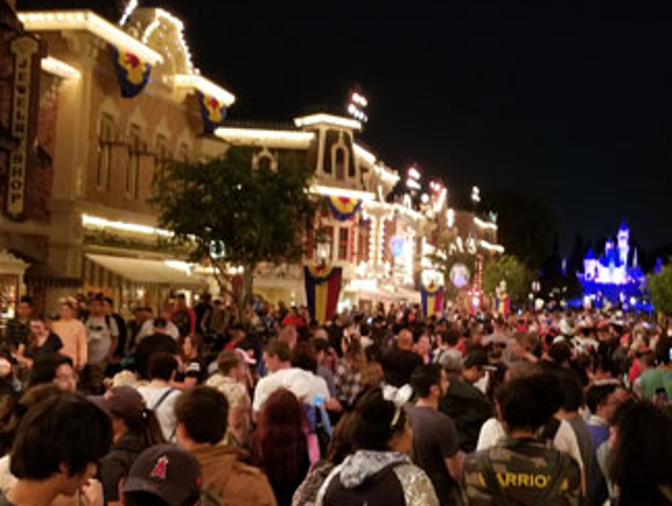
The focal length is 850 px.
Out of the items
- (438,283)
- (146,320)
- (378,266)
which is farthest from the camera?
(378,266)

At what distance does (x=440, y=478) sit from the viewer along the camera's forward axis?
16.9 ft

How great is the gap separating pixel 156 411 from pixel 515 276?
73.6 meters

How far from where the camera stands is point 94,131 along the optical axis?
27660 mm

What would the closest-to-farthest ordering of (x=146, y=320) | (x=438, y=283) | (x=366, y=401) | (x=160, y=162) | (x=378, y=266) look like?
1. (x=366, y=401)
2. (x=146, y=320)
3. (x=438, y=283)
4. (x=160, y=162)
5. (x=378, y=266)

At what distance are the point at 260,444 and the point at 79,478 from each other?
8.02 feet

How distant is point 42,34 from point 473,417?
23.8 m

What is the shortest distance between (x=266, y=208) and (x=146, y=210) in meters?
7.33

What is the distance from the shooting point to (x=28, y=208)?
75.0 ft

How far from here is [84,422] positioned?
10.6 feet

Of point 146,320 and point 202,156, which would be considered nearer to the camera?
point 146,320

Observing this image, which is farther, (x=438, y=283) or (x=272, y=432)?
(x=438, y=283)

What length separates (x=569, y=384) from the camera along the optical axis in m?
5.90

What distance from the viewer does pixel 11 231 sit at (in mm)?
23305

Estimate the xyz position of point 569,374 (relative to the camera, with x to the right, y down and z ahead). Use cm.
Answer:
(178, 93, 629)

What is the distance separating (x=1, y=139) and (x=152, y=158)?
9298 mm

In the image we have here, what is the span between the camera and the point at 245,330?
15685 mm

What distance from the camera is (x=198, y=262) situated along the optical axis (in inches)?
1075

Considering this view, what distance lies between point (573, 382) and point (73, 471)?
391 cm

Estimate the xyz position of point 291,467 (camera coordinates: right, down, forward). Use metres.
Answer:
(-0.29, 1.41, 5.55)

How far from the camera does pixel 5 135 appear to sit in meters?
21.9

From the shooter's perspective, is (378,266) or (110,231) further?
(378,266)

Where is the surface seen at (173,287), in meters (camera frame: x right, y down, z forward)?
(-5.71, 1.25, 30.98)
